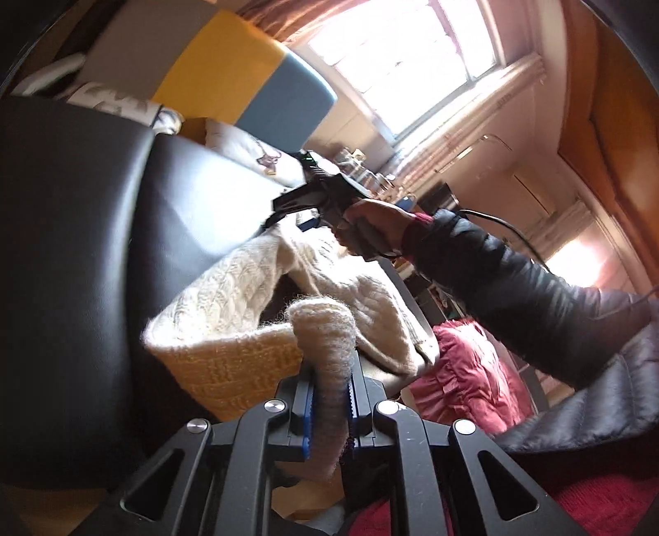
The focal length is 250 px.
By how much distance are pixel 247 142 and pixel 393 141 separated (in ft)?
4.354

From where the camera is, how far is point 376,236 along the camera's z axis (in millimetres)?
362

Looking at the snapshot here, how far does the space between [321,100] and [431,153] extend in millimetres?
1026

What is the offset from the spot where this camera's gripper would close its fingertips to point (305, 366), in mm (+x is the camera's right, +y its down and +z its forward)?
(-10, 0, -22)

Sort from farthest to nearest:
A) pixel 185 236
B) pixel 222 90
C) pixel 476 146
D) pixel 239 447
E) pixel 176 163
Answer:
pixel 476 146 > pixel 222 90 > pixel 176 163 > pixel 185 236 > pixel 239 447

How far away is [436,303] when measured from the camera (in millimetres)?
2828

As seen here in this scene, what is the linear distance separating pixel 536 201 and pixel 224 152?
130.45 inches

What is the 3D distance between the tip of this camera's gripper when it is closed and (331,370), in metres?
0.027

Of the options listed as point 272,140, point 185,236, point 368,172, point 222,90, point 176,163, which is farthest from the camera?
point 368,172

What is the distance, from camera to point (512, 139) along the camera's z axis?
6.005 ft

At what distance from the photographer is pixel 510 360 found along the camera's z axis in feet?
7.694

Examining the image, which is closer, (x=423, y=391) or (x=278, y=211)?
(x=278, y=211)

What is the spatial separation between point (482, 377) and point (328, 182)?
1.370 m

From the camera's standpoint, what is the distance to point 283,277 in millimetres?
380

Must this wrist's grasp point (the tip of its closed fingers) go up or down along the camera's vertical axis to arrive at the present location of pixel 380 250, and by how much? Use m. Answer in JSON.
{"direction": "up", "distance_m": 0.088}

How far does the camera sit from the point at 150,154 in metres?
0.313

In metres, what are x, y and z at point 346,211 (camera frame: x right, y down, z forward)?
(0.027, -0.114, 0.371)

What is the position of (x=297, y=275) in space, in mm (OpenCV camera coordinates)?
(-47, -19, 387)

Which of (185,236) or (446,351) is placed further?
(446,351)

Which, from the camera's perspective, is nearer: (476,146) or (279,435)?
(279,435)

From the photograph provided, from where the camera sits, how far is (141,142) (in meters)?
0.307

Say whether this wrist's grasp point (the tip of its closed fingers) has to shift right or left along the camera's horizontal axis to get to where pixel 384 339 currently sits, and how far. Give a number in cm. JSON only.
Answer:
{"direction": "right", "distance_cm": 11.1}

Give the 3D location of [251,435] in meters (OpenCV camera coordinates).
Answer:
(-0.023, 0.044, 0.064)

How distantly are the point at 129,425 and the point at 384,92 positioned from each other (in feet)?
6.370

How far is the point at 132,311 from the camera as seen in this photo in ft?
0.598

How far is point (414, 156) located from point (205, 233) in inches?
69.90

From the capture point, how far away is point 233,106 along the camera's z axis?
0.796 m
